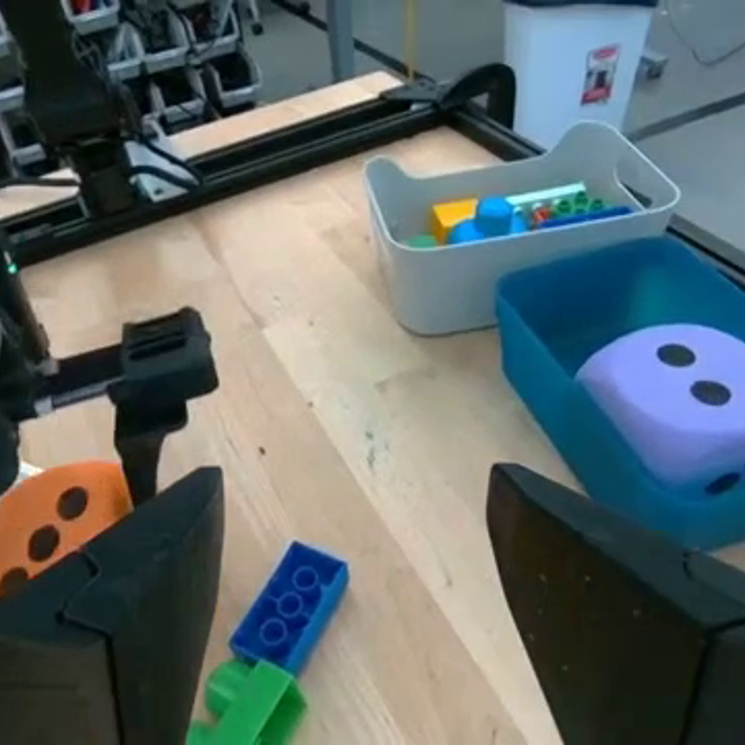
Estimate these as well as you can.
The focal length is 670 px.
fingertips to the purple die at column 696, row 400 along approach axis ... 19 cm
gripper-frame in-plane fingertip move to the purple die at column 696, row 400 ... 18 cm to the right; 6 cm down
